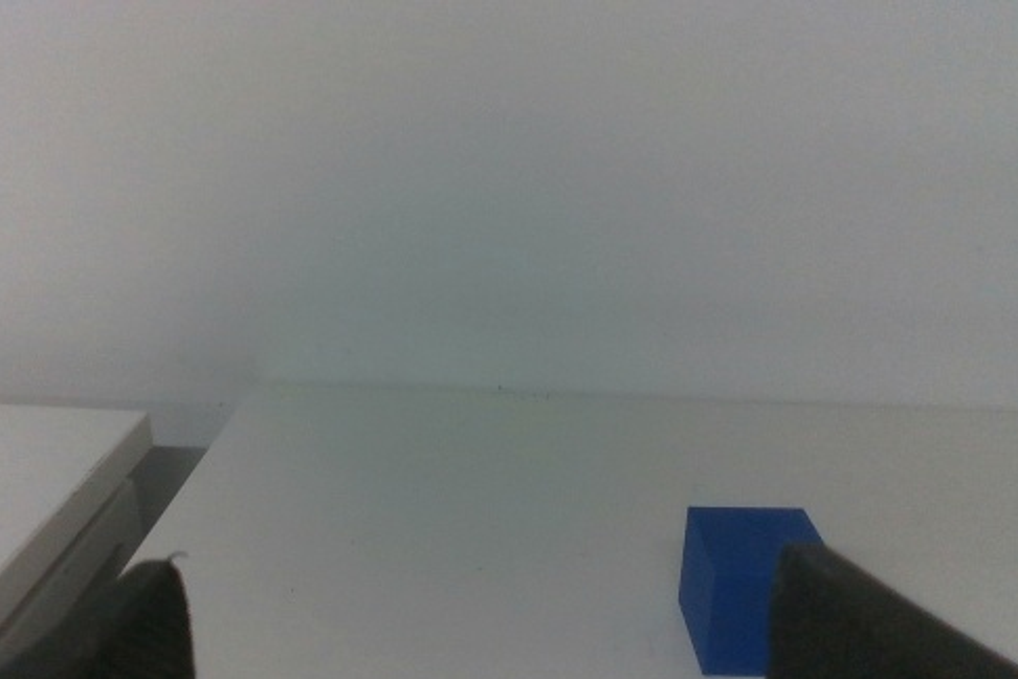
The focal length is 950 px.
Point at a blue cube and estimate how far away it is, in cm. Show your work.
Location: (738, 537)
Edges: (740, 674), (754, 507)
Span in pixels = sqrt((754 - 740)**2 + (674 - 507)**2) = 168 px
Real span ~ 7.1 cm
Distance from the camera = focal length * real span / span in pixels = 950 * 7.1 / 168 = 40.1 cm
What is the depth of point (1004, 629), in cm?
42.2
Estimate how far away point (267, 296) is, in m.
0.64
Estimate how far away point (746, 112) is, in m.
0.57
